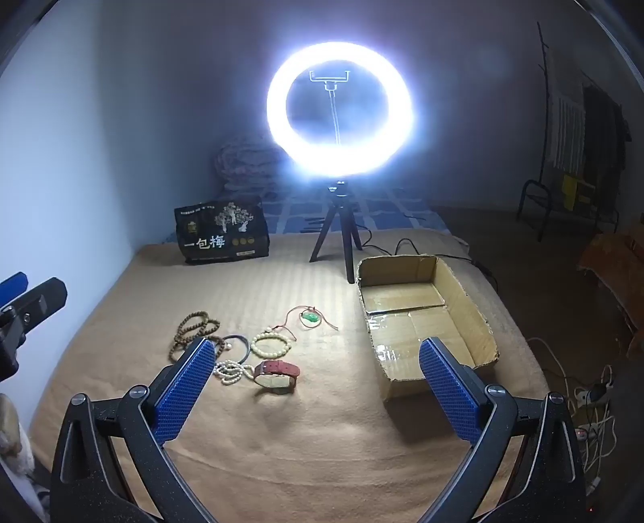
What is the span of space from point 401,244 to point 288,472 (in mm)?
562

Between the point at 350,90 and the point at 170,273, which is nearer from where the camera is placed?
the point at 350,90

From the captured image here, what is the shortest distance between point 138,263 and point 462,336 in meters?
0.851

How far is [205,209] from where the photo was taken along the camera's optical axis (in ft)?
1.816

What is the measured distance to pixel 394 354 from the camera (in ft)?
1.124

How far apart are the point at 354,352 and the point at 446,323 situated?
6.75 inches

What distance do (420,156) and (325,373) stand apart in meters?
1.713

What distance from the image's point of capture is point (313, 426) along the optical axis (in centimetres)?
26.6

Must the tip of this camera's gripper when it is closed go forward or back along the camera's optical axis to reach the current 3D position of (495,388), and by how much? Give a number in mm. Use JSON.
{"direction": "back", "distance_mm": 67}

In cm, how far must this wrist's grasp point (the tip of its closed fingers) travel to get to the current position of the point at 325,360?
24.6

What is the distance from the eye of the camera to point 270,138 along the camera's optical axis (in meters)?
1.083

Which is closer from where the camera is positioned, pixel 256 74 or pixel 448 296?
pixel 448 296

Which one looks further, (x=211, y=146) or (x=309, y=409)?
(x=211, y=146)

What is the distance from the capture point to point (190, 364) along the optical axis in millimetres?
83

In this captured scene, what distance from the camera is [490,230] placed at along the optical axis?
1384mm

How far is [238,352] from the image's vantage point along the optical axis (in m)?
0.373

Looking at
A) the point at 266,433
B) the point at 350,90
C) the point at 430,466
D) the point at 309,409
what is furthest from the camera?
the point at 350,90

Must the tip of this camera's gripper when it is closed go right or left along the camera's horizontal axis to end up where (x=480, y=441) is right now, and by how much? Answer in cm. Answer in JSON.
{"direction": "right", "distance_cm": 4.2}

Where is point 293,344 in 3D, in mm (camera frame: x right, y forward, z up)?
(-38, 383, -124)

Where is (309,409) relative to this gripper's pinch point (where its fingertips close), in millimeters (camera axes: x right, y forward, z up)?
(-11, 157, -151)

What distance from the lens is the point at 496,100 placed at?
114.5cm

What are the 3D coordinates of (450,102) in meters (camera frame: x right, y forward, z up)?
(0.942, 1.276, 1.163)

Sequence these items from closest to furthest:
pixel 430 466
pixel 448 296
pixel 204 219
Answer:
pixel 430 466 < pixel 448 296 < pixel 204 219

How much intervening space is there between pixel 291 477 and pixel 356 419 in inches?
4.39

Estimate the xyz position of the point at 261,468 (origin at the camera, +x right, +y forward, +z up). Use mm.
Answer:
(-67, 217, -239)

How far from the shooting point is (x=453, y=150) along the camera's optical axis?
1480mm

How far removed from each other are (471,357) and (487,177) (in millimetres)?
1847
